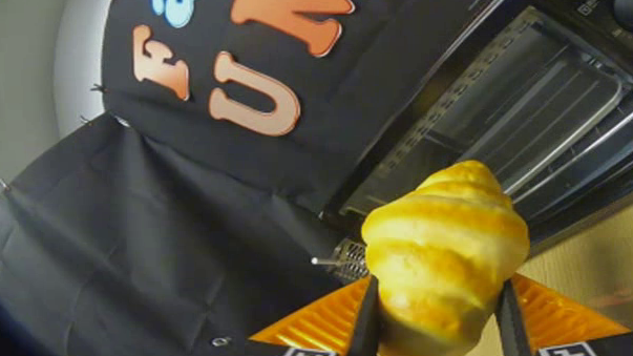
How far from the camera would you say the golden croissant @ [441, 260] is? 4.2 in
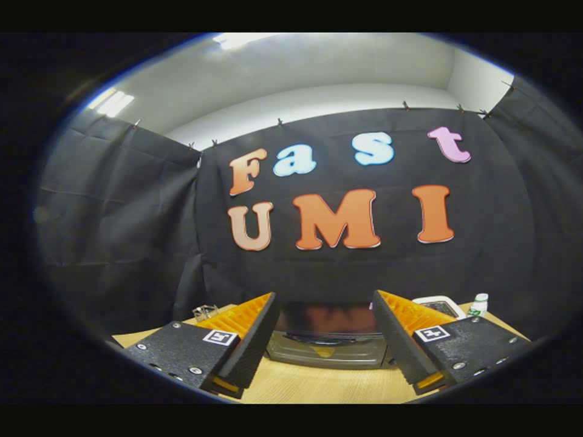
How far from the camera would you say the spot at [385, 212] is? 31.9 in
